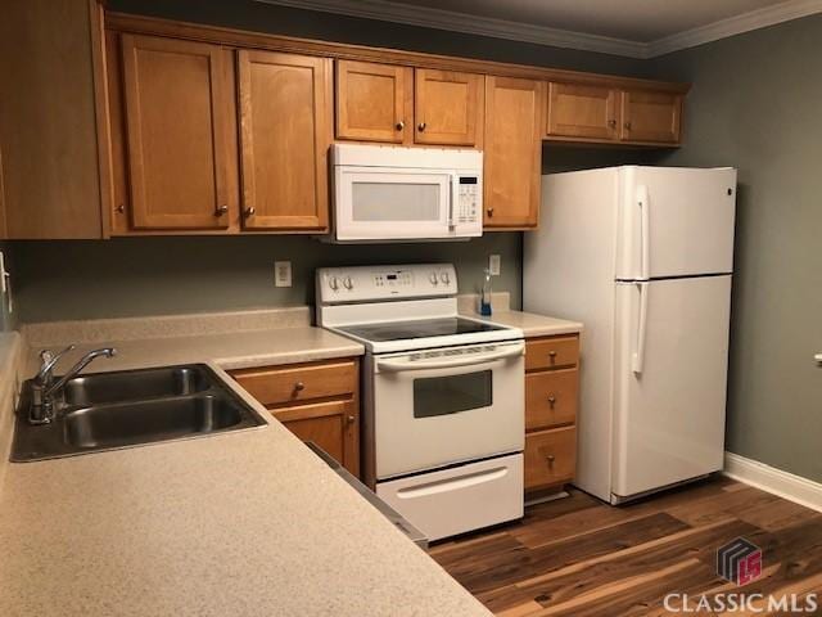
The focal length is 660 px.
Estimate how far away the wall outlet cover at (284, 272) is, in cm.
301.2
